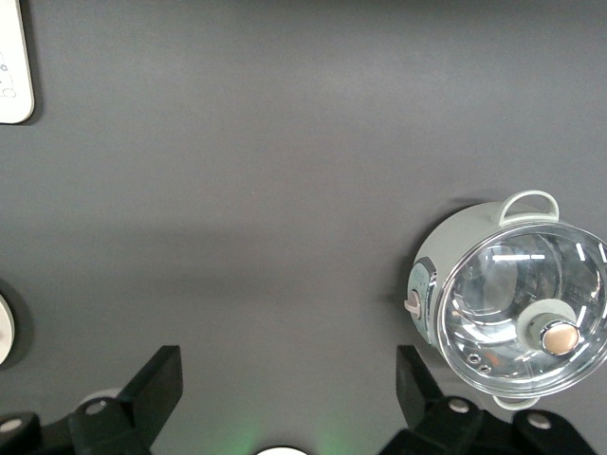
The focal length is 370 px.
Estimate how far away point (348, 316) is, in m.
0.606
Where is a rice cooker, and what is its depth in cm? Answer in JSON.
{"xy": [506, 286], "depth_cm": 54.7}
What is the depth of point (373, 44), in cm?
50.2
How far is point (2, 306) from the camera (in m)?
0.585
